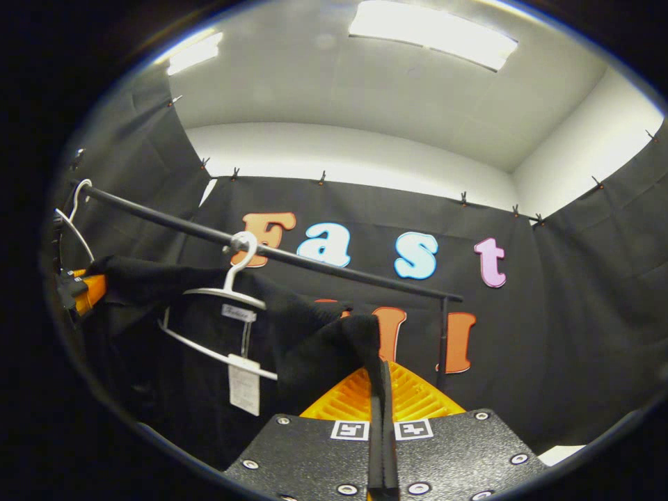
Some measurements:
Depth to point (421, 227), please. Around 104.0 centimetres.
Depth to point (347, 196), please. Around 118.7 centimetres.
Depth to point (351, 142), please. Around 196.8 centimetres.
